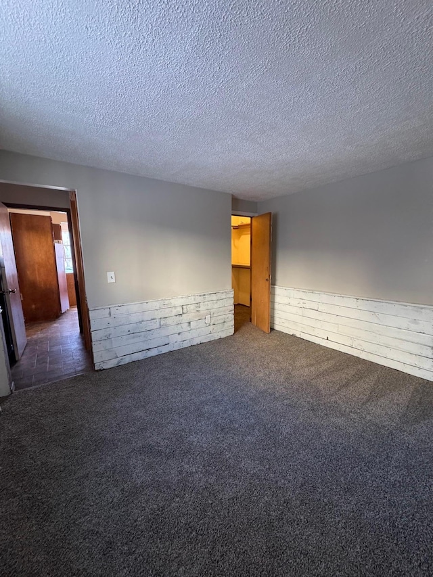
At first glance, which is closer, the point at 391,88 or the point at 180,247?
the point at 391,88

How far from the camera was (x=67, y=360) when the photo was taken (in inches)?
125

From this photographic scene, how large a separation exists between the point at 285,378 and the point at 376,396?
2.85 feet

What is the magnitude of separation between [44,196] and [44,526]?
12.8 ft

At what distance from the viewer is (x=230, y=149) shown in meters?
2.22

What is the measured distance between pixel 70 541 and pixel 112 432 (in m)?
0.74

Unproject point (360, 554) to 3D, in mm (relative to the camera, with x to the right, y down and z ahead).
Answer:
(670, 1239, 1096)

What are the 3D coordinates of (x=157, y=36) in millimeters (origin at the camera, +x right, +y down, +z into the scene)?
(-263, -1133, 1056)

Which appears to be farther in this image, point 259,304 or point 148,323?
point 259,304

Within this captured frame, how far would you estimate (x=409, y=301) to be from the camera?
2730mm

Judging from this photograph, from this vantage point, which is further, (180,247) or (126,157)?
(180,247)

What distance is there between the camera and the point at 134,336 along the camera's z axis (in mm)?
3076

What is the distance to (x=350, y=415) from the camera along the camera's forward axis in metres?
2.05

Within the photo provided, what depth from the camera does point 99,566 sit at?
1.06 m

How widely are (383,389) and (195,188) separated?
3399 millimetres

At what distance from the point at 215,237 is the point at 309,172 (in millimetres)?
1562

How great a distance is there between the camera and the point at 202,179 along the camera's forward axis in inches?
123

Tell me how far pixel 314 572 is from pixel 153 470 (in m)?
0.99

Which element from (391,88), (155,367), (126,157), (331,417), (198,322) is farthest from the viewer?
(198,322)

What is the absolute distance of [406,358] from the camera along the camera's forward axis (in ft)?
9.00

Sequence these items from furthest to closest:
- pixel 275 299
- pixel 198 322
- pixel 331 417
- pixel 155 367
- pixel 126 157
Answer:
pixel 275 299 → pixel 198 322 → pixel 155 367 → pixel 126 157 → pixel 331 417

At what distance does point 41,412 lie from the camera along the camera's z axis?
2133 millimetres

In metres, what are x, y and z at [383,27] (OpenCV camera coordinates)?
(0.73, -1.14, 1.02)
